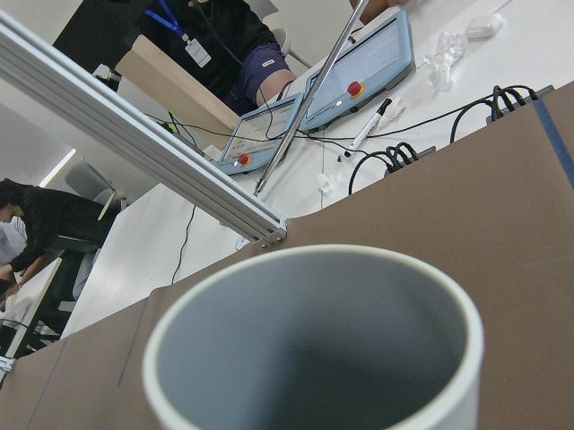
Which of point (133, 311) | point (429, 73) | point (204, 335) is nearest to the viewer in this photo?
point (204, 335)

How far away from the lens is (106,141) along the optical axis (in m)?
0.52

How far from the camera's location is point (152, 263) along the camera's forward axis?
50.03 inches

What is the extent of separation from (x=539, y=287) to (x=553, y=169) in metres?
0.12

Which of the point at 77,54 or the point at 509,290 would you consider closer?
the point at 509,290

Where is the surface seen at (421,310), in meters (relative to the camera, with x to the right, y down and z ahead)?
(0.039, 0.028, 0.121)

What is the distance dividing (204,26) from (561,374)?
143.5 centimetres

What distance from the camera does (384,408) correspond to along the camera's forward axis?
14.0 cm

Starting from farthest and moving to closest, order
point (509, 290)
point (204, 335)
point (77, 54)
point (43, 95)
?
point (77, 54), point (43, 95), point (509, 290), point (204, 335)

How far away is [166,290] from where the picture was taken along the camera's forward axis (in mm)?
860

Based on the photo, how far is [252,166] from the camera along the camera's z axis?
1.06 metres

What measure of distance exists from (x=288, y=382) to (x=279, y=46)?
5.085 feet

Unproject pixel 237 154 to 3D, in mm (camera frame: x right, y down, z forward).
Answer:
(-144, -168, 1174)

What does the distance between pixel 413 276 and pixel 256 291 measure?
0.05 metres

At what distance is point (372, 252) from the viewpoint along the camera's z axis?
12.7 centimetres

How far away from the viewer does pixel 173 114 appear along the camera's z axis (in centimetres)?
125.3

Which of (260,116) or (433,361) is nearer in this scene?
(433,361)

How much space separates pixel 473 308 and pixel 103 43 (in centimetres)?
121.3

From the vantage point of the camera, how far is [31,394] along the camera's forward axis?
1.08m

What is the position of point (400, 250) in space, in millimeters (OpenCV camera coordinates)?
(132, 43, 487)

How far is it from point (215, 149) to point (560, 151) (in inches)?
41.64

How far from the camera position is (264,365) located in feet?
0.47

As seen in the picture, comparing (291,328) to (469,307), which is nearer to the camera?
(469,307)
